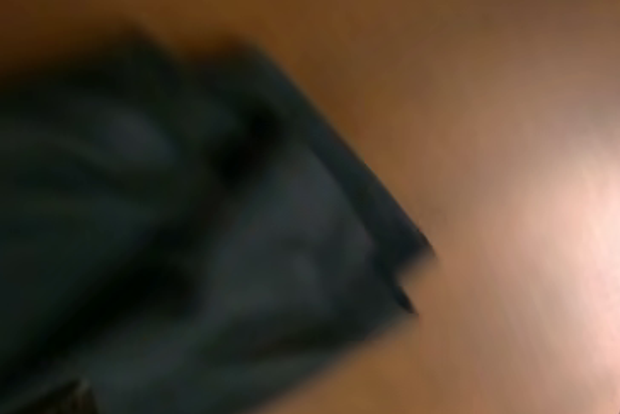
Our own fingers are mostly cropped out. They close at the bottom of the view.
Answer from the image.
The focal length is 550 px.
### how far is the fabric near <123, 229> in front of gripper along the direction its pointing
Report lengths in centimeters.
Approximately 16.4 centimeters.

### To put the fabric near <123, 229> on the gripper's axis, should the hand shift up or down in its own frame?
Down.

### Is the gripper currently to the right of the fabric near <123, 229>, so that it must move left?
Yes.

